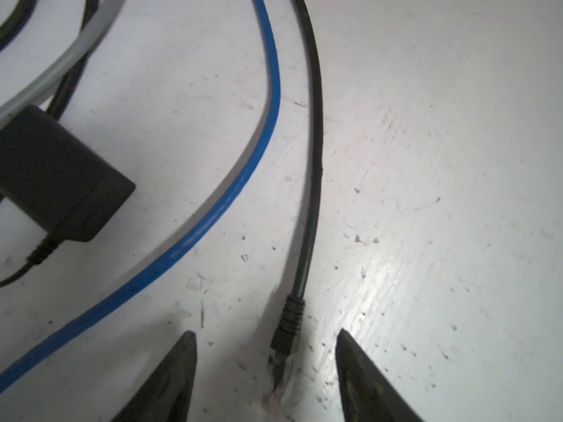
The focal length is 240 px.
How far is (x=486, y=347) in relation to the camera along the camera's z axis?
5.04 inches

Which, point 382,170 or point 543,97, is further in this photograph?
point 543,97

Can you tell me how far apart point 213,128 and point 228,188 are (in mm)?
37

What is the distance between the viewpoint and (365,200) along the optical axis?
0.14m

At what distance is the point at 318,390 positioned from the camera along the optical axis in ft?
0.37

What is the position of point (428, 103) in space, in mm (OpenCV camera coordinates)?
(92, -63, 156)

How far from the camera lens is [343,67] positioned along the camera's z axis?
0.15 meters

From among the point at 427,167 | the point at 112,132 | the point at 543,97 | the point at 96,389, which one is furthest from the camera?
the point at 543,97

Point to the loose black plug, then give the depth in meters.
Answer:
[284, 341], 0.103 meters

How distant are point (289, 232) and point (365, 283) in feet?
0.15

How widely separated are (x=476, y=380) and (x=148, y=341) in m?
0.16

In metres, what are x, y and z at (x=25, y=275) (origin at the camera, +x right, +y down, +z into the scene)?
(-0.121, 0.029, 0.104)

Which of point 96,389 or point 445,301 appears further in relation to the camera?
point 445,301

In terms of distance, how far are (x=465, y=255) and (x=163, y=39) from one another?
0.694 feet

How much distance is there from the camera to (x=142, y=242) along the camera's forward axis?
4.51 inches

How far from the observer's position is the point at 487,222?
0.470 ft

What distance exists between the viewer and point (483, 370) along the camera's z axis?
4.94 inches

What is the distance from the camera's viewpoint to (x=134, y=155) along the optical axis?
123mm
